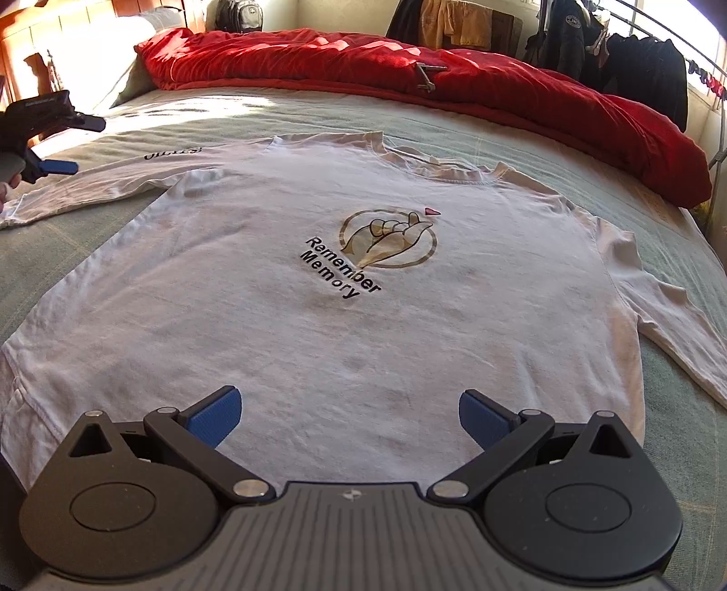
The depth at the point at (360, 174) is 349 millimeters.
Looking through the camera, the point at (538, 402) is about 177 millimeters away.
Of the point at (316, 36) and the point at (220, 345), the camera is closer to the point at (220, 345).
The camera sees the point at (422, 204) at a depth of 308 millimeters.
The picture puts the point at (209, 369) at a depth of 184 millimeters.
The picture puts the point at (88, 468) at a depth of 51 millimeters.
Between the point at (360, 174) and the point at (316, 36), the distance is 846 millimeters.
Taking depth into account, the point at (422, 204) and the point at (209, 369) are 238 millimeters apart.
